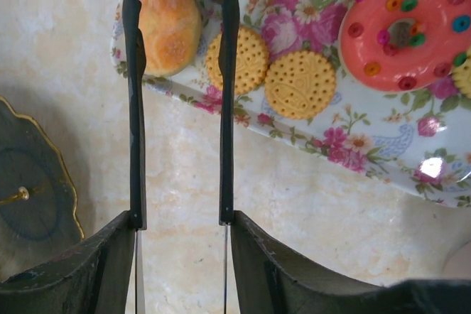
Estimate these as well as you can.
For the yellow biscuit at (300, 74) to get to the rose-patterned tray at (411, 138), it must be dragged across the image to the right.
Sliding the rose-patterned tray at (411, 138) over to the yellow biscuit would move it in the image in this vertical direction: up.
